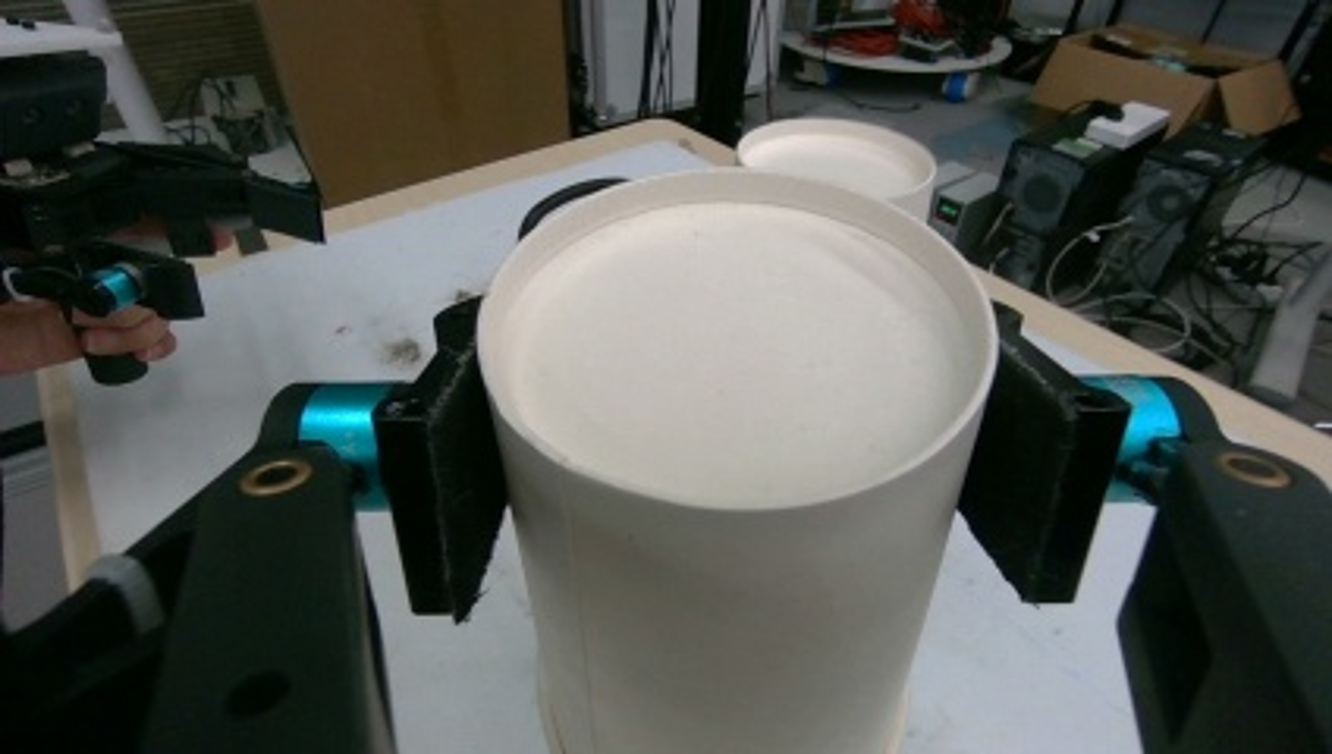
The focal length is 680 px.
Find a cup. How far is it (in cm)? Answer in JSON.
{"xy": [736, 340], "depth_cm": 8.9}
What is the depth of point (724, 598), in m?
0.074
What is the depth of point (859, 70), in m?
3.066
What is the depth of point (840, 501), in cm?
6.8
